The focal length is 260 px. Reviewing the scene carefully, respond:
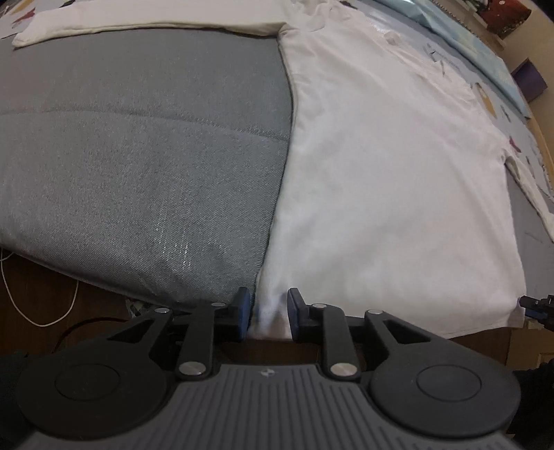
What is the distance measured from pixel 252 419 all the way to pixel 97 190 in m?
0.202

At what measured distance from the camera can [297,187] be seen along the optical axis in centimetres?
21.4

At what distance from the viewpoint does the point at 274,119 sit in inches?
9.11

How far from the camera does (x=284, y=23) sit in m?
0.281

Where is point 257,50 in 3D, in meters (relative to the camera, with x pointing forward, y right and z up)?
(0.256, -0.016, 0.219)

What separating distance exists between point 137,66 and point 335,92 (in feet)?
0.746

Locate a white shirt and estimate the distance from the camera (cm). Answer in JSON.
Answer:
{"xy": [381, 172], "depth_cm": 24.4}

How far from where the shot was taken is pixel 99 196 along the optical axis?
173mm

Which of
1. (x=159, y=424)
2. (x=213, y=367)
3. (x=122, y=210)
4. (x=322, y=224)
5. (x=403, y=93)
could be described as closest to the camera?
(x=159, y=424)

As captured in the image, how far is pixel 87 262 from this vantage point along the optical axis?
159mm

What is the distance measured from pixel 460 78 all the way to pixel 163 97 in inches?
26.15

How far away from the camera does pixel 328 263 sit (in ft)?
0.661

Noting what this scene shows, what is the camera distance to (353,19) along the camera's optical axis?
35.1 centimetres

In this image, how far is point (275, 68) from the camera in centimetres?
25.3

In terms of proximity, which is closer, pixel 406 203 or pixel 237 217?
pixel 237 217

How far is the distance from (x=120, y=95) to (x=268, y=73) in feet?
0.523

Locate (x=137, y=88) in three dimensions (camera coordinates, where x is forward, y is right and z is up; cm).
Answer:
(20.5, -13.4, 14.4)

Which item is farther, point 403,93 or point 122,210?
point 403,93

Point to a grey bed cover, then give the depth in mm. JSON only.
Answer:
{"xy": [138, 155], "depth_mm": 189}
